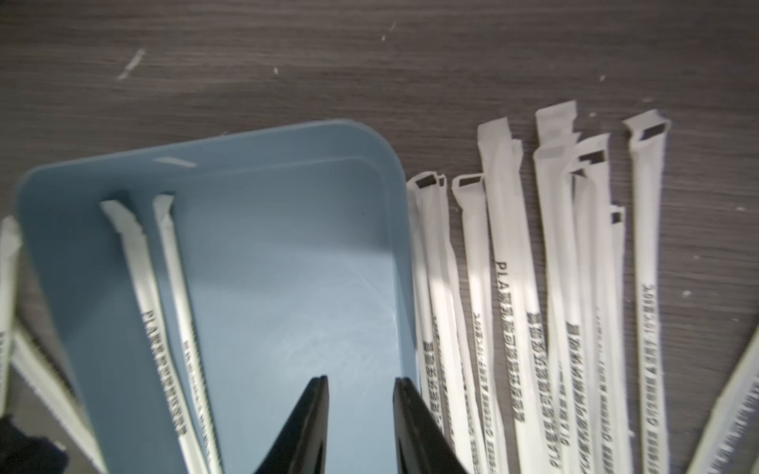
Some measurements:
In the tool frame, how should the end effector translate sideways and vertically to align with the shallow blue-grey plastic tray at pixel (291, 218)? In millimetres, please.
43 millimetres to the left, 32 millimetres up.
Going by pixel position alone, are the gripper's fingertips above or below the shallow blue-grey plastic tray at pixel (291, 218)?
Below.
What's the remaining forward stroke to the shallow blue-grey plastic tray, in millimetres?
70 millimetres.
